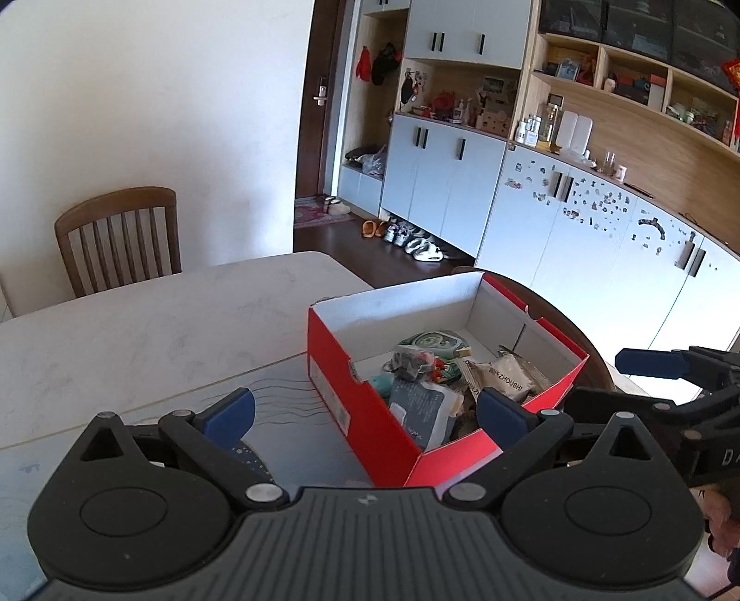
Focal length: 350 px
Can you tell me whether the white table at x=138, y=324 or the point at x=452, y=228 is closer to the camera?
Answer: white table at x=138, y=324
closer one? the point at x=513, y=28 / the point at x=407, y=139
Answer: point at x=513, y=28
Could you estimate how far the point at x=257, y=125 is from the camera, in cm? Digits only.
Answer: 110
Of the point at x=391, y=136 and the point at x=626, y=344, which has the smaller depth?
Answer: point at x=626, y=344
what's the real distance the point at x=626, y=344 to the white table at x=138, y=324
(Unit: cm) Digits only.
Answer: 199
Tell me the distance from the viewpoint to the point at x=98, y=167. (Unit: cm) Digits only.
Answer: 81
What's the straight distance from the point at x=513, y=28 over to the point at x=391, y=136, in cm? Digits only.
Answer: 125
